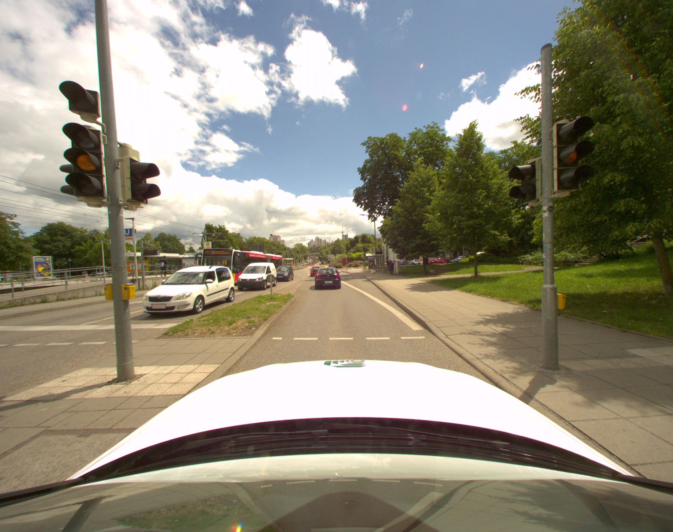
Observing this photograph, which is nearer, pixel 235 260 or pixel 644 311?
pixel 644 311

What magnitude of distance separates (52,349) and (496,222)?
18.0 meters

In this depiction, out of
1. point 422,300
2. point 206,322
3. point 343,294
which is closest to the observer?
point 206,322

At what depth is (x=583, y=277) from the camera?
31.9 feet

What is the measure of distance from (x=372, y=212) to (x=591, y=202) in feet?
93.0

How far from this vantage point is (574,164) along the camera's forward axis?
10.2ft

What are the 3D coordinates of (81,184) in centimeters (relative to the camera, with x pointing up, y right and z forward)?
(94, -310, 301)

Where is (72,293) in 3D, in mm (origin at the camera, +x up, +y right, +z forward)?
(-1417, -13424, 12552)

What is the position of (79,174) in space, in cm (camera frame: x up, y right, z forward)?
(107, -315, 303)

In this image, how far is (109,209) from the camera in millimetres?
3317

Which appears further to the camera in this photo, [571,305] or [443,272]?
[443,272]

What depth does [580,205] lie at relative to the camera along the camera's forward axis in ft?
19.2

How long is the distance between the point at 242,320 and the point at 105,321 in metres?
4.83

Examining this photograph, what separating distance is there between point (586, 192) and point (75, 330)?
41.7ft

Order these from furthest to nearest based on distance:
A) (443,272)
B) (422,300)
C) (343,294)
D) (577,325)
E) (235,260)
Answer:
(443,272)
(235,260)
(343,294)
(422,300)
(577,325)

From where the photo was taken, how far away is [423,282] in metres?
16.1

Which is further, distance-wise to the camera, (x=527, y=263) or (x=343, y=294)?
(x=527, y=263)

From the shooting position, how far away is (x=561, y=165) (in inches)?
121

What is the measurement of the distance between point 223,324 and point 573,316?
8.04 meters

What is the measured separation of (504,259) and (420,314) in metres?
28.0

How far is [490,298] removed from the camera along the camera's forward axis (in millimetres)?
8763

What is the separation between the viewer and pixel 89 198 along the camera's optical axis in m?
3.06

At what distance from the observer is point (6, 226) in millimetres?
25397
